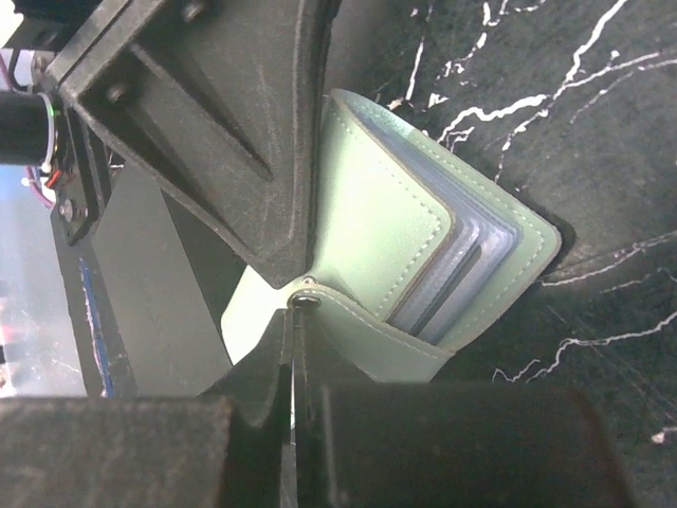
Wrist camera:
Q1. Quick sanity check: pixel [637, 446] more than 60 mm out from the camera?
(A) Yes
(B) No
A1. A

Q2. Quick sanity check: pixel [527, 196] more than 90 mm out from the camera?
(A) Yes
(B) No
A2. A

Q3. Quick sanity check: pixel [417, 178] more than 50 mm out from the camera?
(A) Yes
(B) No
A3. A

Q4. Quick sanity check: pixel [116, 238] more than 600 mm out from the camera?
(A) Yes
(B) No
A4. B

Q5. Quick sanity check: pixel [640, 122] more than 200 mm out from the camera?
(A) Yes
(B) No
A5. B

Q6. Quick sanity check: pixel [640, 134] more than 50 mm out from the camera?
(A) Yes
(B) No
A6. A

